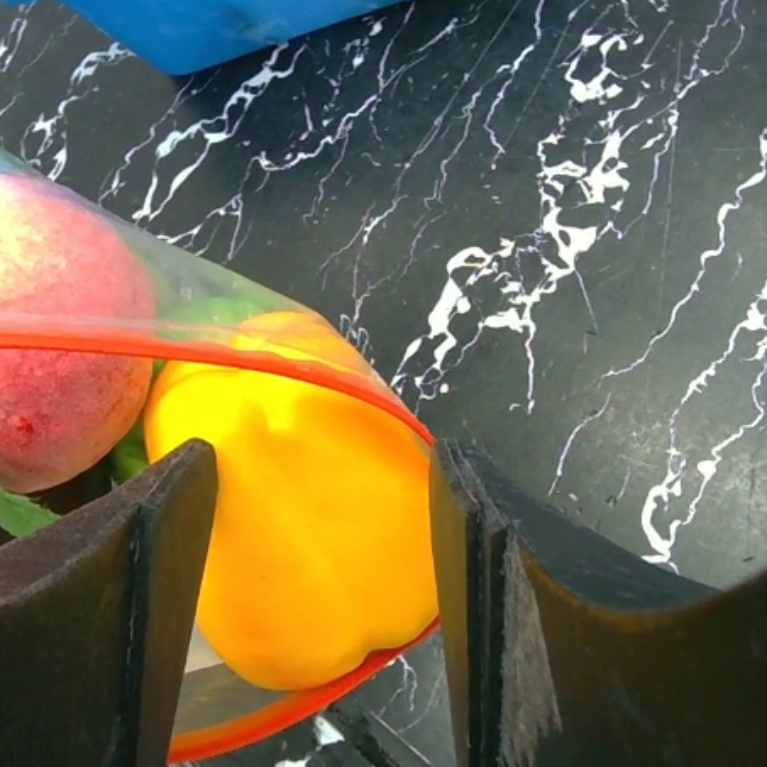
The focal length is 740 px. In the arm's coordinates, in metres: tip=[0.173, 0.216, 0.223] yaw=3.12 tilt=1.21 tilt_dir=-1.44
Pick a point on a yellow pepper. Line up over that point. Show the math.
Yellow pepper: pixel (303, 530)
Going straight down, the gripper lands at: (328, 455)
Error right in the image ≈ -0.009 m
Error up in the image ≈ -0.014 m
Image right, in the arm's axes = (cos(yaw), sin(yaw)) = (cos(3.12), sin(3.12)) = (-1.000, 0.022)
Image up, in the arm's axes = (-sin(yaw), cos(yaw)) = (-0.022, -1.000)
Move = error right × image right + error up × image up = -0.009 × (-1.000, 0.022) + (-0.014) × (-0.022, -1.000) = (0.009, 0.014) m
Goal = tip + move = (0.173, 0.216) + (0.009, 0.014) = (0.182, 0.230) m
Distance to move = √(0.009² + 0.014²) = 0.017 m
Lined up already (within 0.02 m)? 0.017 < 0.02, so yes
